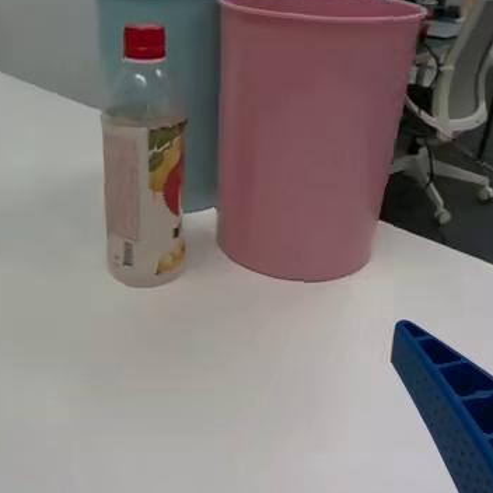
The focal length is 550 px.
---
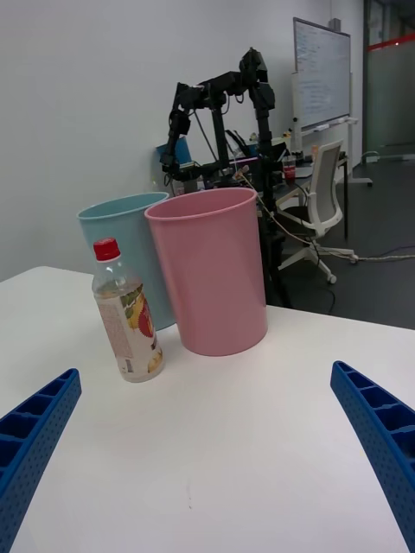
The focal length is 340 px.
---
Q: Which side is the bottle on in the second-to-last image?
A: Left.
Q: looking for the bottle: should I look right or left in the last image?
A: Left.
